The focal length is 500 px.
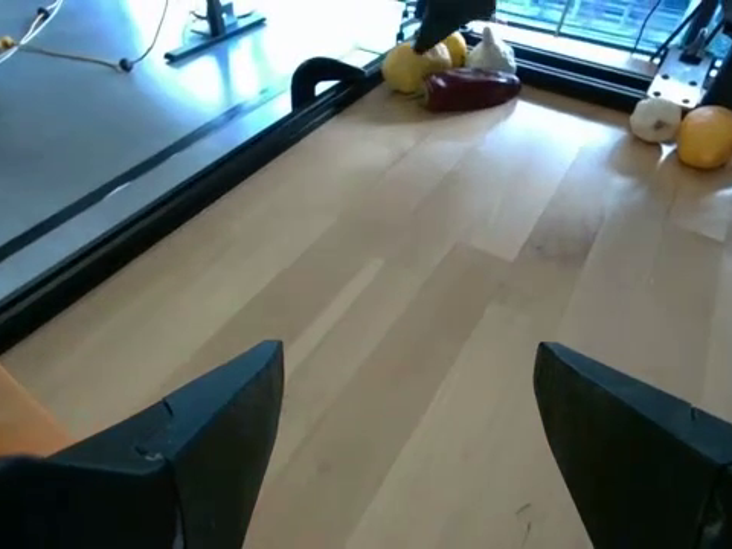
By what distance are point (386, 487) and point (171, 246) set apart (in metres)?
0.242

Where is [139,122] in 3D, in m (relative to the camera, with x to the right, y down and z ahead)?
(-0.972, -0.652, 2.118)

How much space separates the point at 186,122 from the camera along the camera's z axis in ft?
6.995

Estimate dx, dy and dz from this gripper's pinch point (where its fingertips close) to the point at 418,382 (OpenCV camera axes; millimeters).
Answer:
(22, 46, 194)

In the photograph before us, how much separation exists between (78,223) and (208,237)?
153.3 centimetres

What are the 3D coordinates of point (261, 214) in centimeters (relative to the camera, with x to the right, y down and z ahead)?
(-8.6, -5.0, 41.1)

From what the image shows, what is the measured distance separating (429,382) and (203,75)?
2533mm

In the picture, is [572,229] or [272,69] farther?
[272,69]

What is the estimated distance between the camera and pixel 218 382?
8.4 cm

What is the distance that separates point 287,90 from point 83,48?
1.199 m

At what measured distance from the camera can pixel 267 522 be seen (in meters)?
0.244

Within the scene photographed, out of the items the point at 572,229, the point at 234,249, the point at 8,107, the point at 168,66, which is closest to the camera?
the point at 234,249

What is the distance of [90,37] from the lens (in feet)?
8.884

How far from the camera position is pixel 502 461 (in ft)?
0.886

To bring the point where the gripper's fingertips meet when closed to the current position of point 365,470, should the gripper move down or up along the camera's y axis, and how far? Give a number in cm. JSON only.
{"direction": "down", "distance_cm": 8.5}

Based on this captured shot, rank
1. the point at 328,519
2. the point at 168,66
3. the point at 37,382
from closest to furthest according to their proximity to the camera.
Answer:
1. the point at 328,519
2. the point at 37,382
3. the point at 168,66

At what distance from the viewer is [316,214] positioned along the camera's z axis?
1.357 ft

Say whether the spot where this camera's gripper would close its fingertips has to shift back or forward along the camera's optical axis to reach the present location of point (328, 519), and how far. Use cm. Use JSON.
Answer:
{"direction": "forward", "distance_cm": 13.6}

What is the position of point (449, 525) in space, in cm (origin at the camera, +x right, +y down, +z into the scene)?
(4.2, 12.6, 24.5)

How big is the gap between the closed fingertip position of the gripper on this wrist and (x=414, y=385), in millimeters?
199

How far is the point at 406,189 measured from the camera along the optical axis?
0.442 metres

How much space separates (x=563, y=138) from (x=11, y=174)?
204.0 cm

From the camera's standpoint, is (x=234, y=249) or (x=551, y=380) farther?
(x=234, y=249)

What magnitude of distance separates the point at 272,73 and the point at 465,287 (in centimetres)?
242.4

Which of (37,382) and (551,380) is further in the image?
(37,382)

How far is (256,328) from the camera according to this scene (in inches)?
12.93

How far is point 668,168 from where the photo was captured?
0.483 metres
